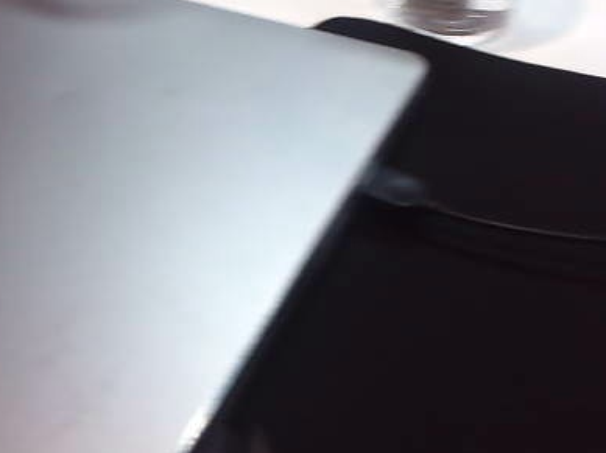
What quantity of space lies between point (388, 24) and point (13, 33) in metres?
0.162

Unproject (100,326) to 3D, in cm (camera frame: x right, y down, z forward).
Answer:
(-5.4, 2.7, 19.3)

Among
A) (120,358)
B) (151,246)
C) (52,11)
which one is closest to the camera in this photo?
(120,358)

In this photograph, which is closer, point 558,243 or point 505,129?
point 558,243

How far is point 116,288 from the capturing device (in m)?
0.202

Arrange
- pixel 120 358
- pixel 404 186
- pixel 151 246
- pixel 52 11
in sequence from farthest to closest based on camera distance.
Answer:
pixel 52 11 → pixel 404 186 → pixel 151 246 → pixel 120 358

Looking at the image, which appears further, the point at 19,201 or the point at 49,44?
the point at 49,44

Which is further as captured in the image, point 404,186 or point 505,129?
point 505,129

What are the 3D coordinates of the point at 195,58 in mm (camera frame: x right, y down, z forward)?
(-43, -67, 277)

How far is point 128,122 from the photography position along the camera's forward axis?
0.825ft

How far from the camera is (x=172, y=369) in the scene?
0.184 m

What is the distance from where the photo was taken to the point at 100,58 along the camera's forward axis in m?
0.279

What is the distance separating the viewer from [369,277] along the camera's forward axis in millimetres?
220

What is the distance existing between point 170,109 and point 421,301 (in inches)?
4.48

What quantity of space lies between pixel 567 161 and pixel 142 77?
0.161 m

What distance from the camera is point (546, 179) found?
247 mm

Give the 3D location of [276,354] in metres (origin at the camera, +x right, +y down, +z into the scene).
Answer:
(-0.007, 0.036, 0.202)

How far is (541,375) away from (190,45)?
0.180m

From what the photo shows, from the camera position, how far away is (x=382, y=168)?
0.239m

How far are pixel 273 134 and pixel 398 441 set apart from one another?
11.0 centimetres

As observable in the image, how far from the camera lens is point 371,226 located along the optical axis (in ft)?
0.769

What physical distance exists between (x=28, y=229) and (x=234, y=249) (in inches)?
2.54

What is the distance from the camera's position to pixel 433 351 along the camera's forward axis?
0.663 feet
